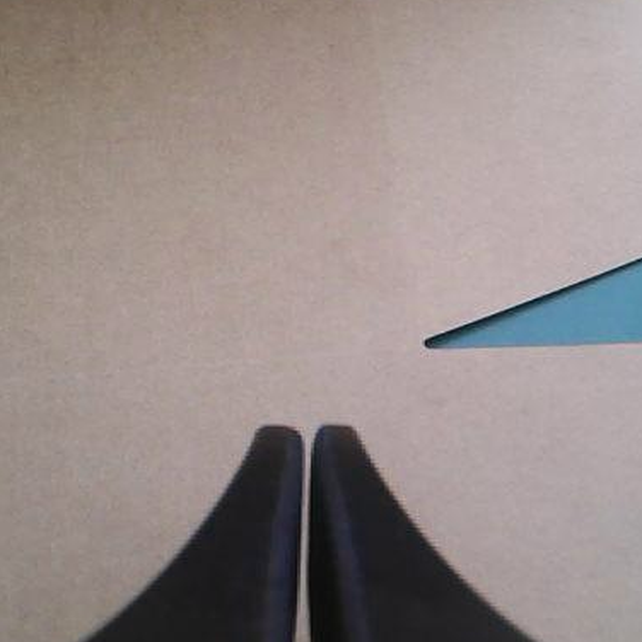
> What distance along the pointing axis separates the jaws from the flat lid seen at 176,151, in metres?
0.157 metres
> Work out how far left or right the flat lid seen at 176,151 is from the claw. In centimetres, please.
Left 3.9 centimetres
